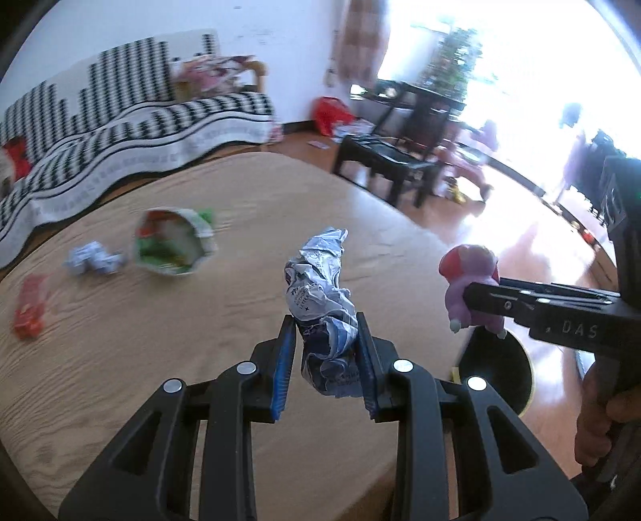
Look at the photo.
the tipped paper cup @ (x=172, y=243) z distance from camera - 21.7 centimeters
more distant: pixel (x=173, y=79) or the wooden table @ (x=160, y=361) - pixel (x=173, y=79)
